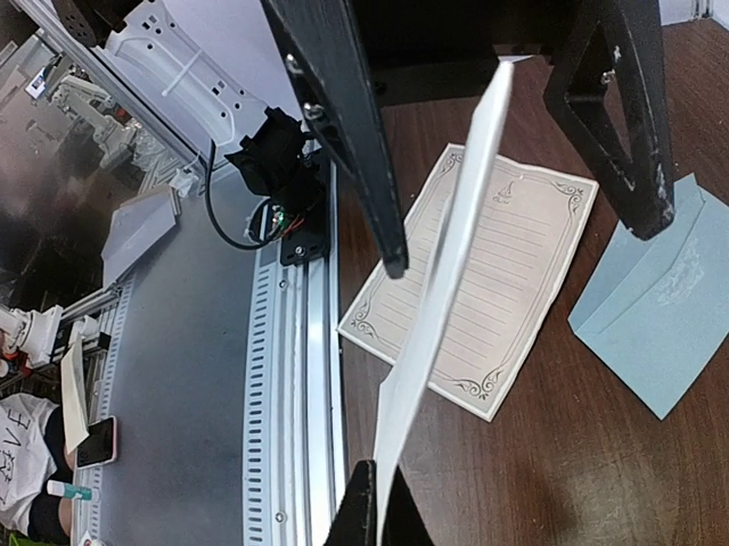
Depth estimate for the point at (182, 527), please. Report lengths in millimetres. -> Approx. 364 millimetres
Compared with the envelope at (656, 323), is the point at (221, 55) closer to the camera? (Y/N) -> N
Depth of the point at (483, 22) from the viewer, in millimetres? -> Approx. 109 millimetres
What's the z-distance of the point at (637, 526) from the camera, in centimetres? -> Approx. 20.3 centimetres
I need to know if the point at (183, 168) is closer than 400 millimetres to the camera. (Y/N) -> N
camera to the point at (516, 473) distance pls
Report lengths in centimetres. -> Approx. 27.0 centimetres
